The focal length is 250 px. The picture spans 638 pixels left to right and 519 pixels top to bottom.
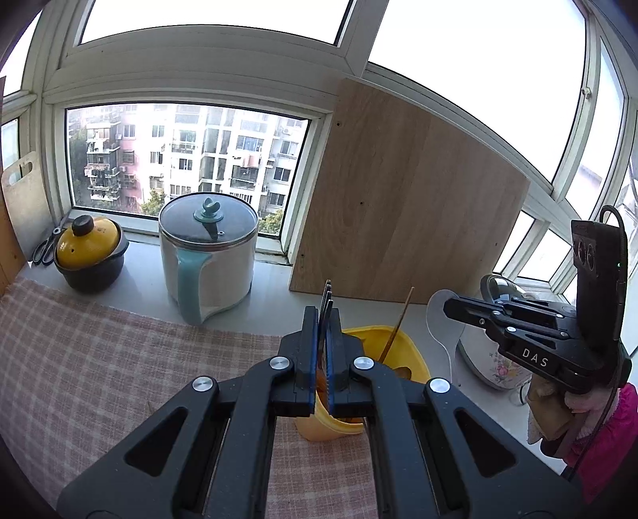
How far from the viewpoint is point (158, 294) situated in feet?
1.245

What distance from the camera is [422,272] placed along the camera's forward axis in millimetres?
529

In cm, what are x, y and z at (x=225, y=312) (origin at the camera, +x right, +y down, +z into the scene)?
(-16.6, 10.7, 40.2)

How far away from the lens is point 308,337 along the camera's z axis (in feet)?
0.304

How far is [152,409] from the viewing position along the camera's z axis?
220 mm

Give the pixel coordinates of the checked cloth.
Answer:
(99, 359)

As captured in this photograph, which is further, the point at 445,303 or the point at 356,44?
the point at 356,44

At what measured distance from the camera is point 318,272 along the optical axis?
485mm

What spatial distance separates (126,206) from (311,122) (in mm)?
493

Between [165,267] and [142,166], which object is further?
[142,166]

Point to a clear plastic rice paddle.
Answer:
(443, 323)

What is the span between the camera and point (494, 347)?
36.1 cm

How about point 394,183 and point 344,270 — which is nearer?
point 394,183

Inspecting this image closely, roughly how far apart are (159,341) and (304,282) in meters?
0.299

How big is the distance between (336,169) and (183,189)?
1.148ft

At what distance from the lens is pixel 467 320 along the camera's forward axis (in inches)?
6.63

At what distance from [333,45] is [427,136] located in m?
0.237

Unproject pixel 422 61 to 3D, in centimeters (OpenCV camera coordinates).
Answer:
(22.3, -41.3, 37.9)

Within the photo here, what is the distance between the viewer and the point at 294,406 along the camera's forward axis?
0.066 meters
